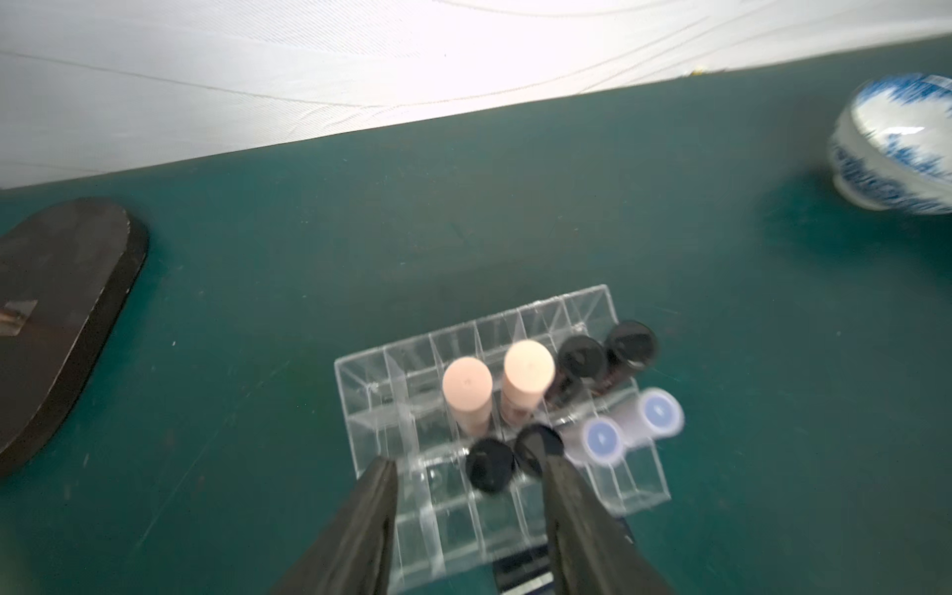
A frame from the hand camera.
- Please estimate the fingertips' distance from the black lipstick located at (489,466). I need it in cm. Leave out the unit.
= 4.7
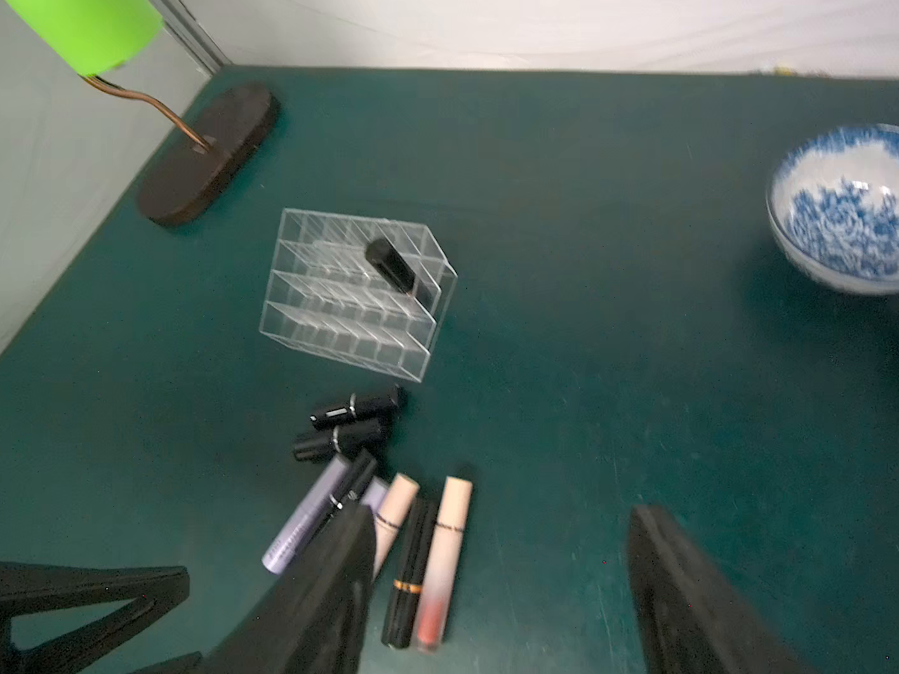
- Please estimate the fingertips' distance from the blue-and-white bowl located at (879,212). I need it in cm. Leave out the unit.
= 36.1
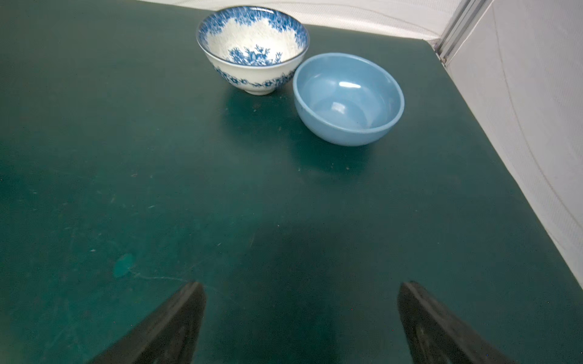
- Please estimate the fingertips' distance from the blue bowl located at (347,98). I need it in cm. Leave out the unit.
= 23.4
